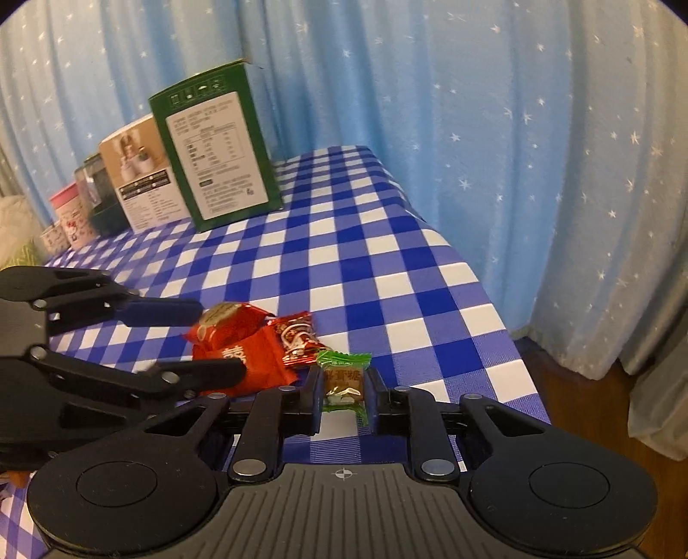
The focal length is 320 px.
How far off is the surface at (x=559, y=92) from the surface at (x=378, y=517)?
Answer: 782 millimetres.
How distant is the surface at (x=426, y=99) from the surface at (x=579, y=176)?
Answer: 400 millimetres.
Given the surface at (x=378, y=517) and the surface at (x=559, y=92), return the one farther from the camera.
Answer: The surface at (x=559, y=92).
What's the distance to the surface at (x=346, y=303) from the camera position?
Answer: 255 millimetres.
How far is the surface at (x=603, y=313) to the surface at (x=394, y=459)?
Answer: 921 millimetres.
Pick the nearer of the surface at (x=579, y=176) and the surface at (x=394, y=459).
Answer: The surface at (x=394, y=459).
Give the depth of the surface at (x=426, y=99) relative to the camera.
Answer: 547 millimetres.
